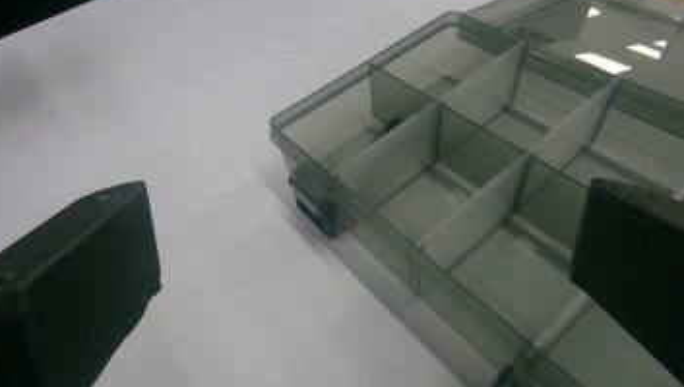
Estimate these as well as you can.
1. Please report the distance between the lens and the latch at <314, 206>.
(1) 267 mm
(2) 187 mm
2
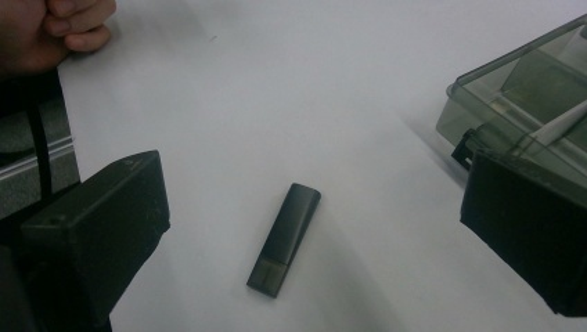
2. Please report the distance between the lens and the small dark USB stick at <285, 240>.
(1) 158 mm
(2) 432 mm
(3) 261 mm
(4) 95 mm
1
